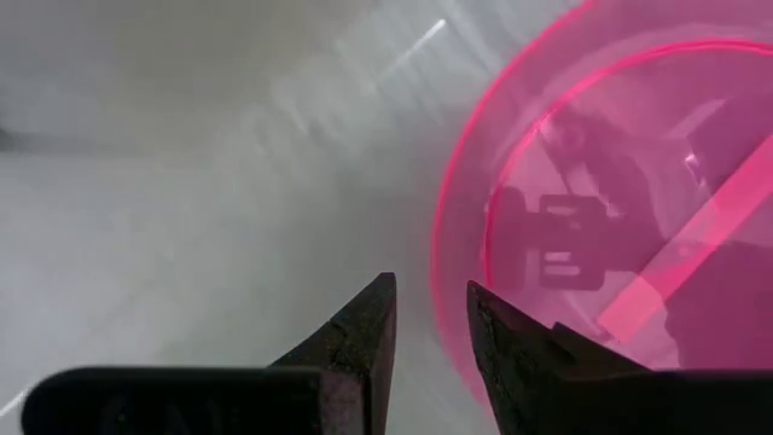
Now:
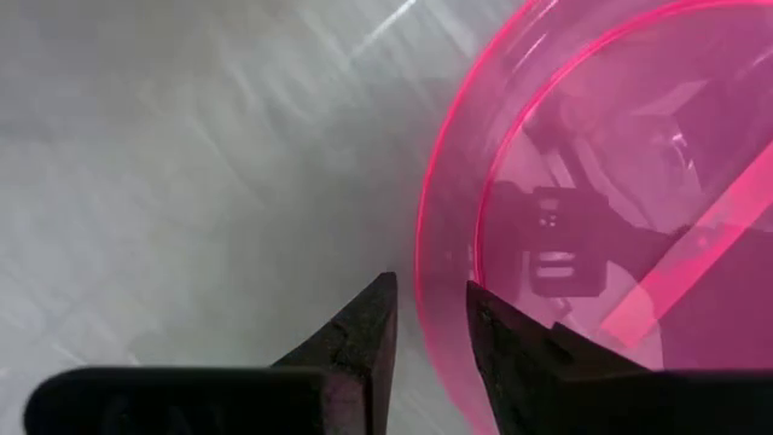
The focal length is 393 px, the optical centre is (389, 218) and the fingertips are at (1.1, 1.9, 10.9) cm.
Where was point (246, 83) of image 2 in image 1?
[292, 107]
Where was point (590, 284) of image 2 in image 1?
[589, 280]
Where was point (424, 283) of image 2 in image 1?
[439, 281]
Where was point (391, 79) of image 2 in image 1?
[412, 103]
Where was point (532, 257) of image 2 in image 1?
[540, 256]
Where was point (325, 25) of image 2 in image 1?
[356, 58]
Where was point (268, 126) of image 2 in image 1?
[310, 143]
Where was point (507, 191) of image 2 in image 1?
[513, 196]
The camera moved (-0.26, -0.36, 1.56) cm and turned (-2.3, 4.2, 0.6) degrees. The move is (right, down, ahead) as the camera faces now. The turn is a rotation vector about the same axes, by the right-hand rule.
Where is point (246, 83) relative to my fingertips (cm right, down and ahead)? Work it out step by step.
Match in image 1: (292, 107)
Lens distortion: small, but the point shifts too little to triangulate reliably
Estimated depth ≈ 10.4 cm
Right of the camera = (x - centre x) · depth / focal length = (246 - 389) · 10.4 / 393 = -3.8 cm
Down from the camera = (y - centre y) · depth / focal length = (83 - 218) · 10.4 / 393 = -3.6 cm
From the fingertips = (right, down, depth) - fingertips = (-3.8, -3.6, 10.4) - (1.1, 1.9, 10.9) = (-4.9, -5.5, -0.5) cm
Would closing now pinch that exact spot? no
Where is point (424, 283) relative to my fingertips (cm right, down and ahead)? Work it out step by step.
Match in image 1: (439, 281)
Lens distortion: small
Corrected for the turn = (439, 281) rotated by (2.3, -4.2, -0.6) degrees = (410, 264)
Disparity in y = 264 - 283 = -19 px
Pixels from centre = 264 - 218 = 46 px
Depth = (focal length · move down - pixels from centre · move ahead) / disparity = (393 · (-0.36) - 46 · 1.56) / (-19) = (-141.48 - 71.76) / (-19) = -213.24 / (-19) = 11.2 cm
Right of the camera = (x - centre x) · depth / focal length = (424 - 389) · 11.2 / 393 = 1.0 cm
Down from the camera = (y - centre y) · depth / focal length = (283 - 218) · 11.2 / 393 = 1.9 cm
From the fingertips = (right, down, depth) - fingertips = (1.0, 1.9, 11.2) - (1.1, 1.9, 10.9) = (-0.1, 0.0, 0.3) cm
Would closing now pinch that exact spot? yes
